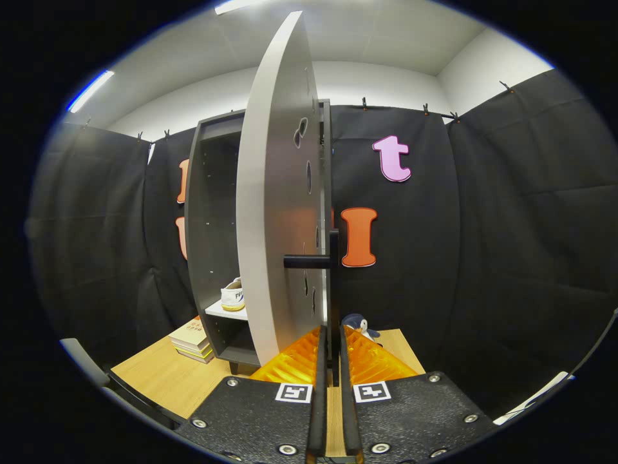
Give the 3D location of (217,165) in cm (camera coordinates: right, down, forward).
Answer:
(-29.3, -24.2, 59.4)

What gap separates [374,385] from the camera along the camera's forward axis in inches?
2.23

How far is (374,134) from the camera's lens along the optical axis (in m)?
0.887

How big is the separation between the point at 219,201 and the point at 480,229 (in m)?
1.081

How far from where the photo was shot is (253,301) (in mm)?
111

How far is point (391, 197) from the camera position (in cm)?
87.3

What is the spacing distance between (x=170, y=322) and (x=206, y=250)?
2.927 feet

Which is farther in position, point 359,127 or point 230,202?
point 359,127

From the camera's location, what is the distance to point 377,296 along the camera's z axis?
87.7 centimetres

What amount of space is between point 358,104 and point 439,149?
535 mm

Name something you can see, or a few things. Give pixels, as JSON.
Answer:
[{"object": "wooden table", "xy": [167, 379]}]

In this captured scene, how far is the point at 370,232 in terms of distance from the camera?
2.915 ft

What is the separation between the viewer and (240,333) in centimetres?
64.1

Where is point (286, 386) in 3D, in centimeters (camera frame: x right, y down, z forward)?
(-1.1, 6.8, 6.1)

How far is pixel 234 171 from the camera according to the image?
70.8 centimetres

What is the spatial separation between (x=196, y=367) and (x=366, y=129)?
4.497 feet

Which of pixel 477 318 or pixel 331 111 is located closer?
pixel 477 318

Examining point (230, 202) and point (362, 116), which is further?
point (362, 116)
